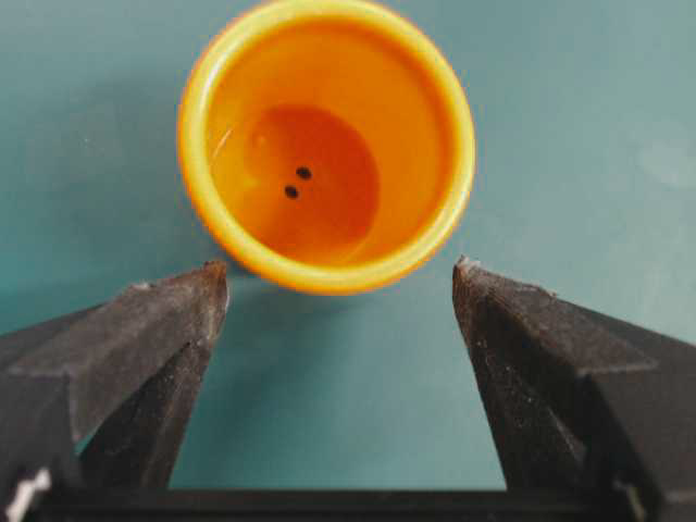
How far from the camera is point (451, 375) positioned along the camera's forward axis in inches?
7.98

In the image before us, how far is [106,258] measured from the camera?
187 millimetres

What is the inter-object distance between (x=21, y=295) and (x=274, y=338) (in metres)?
0.068

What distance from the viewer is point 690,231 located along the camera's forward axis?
0.226 metres

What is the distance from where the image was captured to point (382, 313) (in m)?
0.199

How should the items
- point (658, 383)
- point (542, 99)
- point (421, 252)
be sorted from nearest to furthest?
point (658, 383) → point (421, 252) → point (542, 99)

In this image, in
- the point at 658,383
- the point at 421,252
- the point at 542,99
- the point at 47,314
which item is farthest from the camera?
the point at 542,99

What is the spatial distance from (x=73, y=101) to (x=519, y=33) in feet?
0.448

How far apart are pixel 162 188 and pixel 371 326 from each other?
0.230 ft

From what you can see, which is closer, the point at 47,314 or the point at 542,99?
the point at 47,314

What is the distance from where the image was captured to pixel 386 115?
15.8 centimetres

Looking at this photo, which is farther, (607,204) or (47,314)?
(607,204)

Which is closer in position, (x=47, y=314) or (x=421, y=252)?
(x=421, y=252)

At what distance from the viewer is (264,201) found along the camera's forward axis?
0.182 m

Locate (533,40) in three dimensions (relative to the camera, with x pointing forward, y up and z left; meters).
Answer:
(0.220, 0.069, -0.063)

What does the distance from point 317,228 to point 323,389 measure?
0.046m

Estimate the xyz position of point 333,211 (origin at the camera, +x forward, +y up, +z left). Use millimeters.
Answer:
(183, 12, 1)

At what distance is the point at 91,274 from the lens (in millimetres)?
186

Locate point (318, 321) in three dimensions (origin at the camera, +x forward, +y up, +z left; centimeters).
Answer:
(19.6, -1.8, 0.5)

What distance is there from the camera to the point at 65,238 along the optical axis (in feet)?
0.608

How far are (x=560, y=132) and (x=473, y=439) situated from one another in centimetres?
10.0

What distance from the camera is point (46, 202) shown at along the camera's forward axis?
185 mm

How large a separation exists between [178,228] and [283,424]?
61mm
